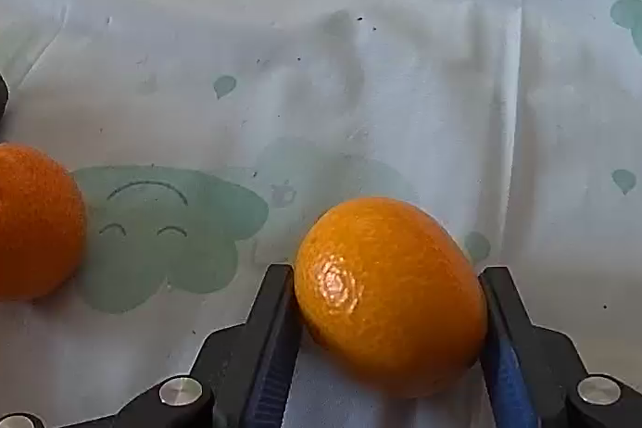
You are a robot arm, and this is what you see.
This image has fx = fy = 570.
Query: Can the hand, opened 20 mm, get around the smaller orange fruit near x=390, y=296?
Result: No
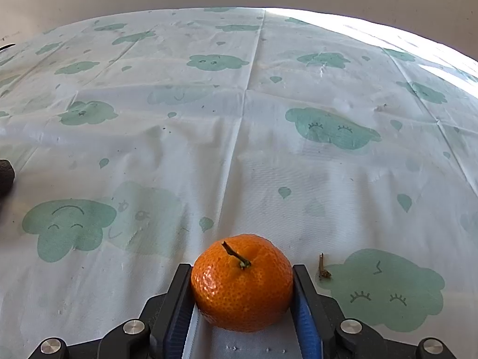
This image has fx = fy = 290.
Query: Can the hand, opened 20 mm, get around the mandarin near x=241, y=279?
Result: No
